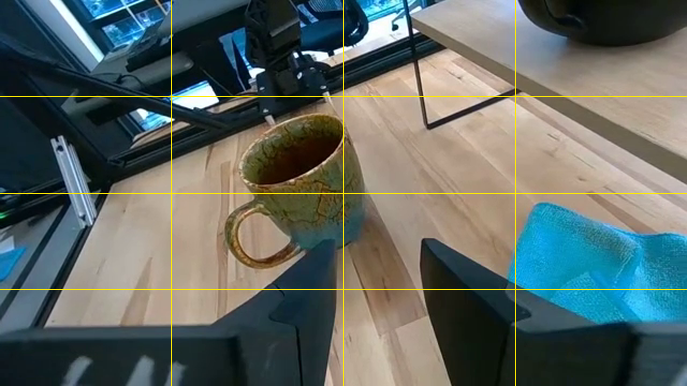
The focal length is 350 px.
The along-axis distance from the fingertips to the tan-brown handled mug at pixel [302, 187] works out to sixteen centimetres.
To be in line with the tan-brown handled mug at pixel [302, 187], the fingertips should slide five centimetres to the left.
